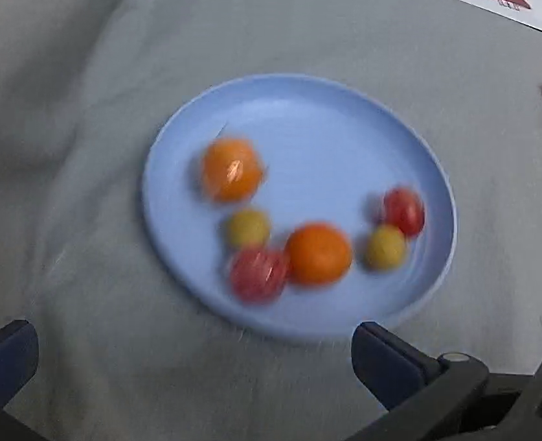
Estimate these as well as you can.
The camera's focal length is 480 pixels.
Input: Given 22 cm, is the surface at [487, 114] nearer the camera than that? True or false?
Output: false
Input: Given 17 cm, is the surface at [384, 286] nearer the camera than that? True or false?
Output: false
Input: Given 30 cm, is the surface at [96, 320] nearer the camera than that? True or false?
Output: true
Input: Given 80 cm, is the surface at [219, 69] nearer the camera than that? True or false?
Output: true
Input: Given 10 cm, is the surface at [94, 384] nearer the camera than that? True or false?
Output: false
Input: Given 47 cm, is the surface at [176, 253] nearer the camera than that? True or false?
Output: true
